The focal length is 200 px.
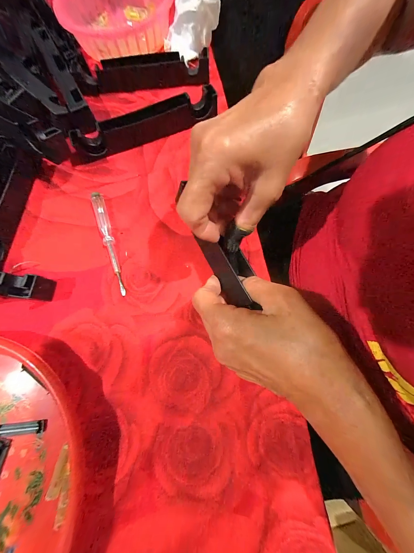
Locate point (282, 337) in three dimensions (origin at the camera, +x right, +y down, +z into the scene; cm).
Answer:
(5.0, 4.1, 13.1)

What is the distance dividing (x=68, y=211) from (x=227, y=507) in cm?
35.3

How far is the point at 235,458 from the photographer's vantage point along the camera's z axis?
18.4 cm

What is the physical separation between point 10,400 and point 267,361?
255mm

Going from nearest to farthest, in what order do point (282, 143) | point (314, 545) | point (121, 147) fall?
point (282, 143), point (314, 545), point (121, 147)

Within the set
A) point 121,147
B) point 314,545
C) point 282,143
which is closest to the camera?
point 282,143

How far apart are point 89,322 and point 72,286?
0.048 meters

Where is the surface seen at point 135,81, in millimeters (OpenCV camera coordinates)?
(-108, -293, 297)

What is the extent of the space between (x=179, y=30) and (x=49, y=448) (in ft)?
1.784

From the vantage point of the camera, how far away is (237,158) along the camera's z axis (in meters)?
0.128

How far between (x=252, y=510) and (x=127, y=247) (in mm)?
283

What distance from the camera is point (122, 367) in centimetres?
20.2

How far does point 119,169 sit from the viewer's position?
0.270 meters

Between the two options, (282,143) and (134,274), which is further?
(134,274)

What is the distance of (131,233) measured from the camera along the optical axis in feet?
0.802

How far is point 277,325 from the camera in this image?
13.6 centimetres

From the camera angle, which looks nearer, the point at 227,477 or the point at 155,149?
the point at 227,477

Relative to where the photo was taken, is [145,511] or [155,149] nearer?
[145,511]

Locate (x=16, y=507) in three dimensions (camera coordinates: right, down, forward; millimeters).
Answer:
(-168, 203, 174)

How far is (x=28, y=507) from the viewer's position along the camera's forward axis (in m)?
0.174

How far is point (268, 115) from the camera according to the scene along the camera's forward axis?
0.129m

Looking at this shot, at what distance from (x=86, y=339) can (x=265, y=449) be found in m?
0.208

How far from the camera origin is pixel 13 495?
0.177 m
